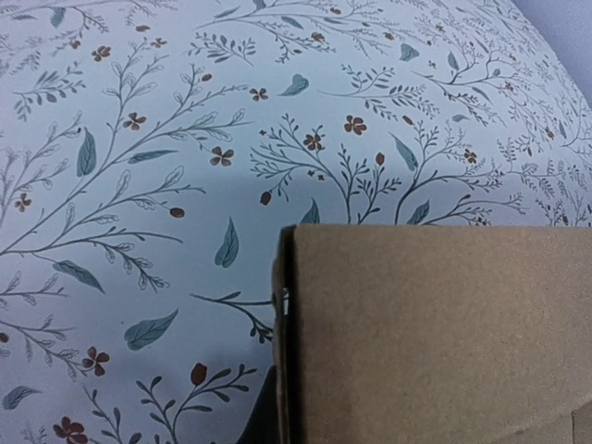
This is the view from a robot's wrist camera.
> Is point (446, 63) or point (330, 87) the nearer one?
Point (330, 87).
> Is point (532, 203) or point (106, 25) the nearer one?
Point (106, 25).
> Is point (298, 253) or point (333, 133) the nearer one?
Point (298, 253).
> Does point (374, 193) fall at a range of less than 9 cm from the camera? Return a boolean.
False
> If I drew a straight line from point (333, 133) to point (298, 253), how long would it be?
15.6 cm.
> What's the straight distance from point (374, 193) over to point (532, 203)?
17.2 cm.
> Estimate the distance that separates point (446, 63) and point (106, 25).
31.6 cm.
